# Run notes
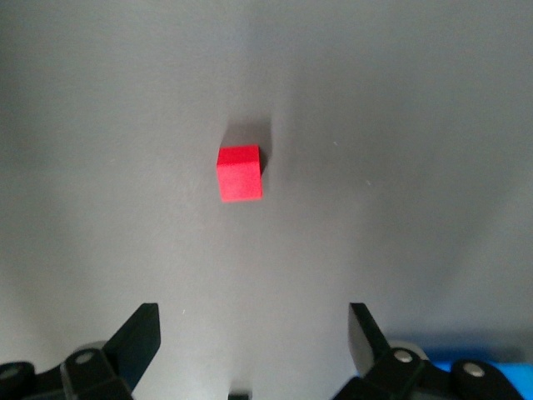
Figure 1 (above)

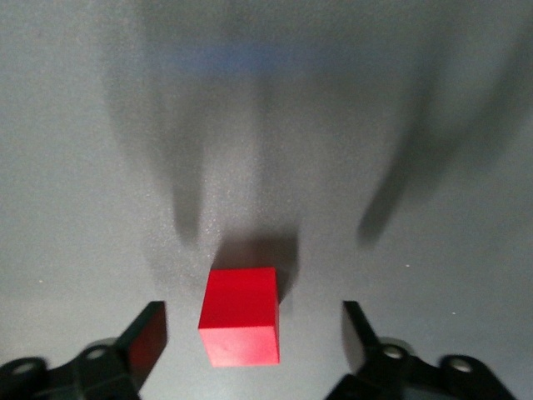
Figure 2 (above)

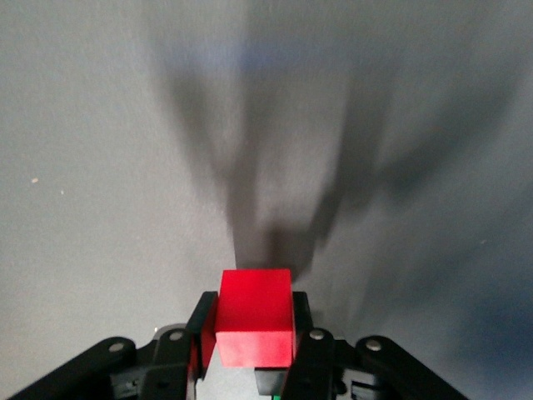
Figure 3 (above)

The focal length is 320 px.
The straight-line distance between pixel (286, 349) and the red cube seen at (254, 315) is 20 mm.
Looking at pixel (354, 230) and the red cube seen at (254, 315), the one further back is pixel (354, 230).
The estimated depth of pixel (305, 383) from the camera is 86 mm.
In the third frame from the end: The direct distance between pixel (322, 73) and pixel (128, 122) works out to 167 mm.
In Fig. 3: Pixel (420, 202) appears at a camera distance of 152 mm.
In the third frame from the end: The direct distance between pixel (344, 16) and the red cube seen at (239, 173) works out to 141 mm.
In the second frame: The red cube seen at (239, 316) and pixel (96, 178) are 87 mm apart.
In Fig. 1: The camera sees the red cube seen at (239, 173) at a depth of 266 mm.
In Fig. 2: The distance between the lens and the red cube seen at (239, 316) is 146 mm.
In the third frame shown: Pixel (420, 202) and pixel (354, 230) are 34 mm apart.
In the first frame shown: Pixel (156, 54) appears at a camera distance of 244 mm.
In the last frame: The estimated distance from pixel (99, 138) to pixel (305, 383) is 126 mm.
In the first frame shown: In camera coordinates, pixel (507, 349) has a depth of 501 mm.
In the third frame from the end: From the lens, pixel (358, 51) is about 247 mm away.
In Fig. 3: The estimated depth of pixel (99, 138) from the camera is 140 mm.
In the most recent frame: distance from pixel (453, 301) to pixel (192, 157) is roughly 171 mm
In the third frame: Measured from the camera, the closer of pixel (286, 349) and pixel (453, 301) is pixel (286, 349).
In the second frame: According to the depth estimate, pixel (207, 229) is 153 mm from the camera.
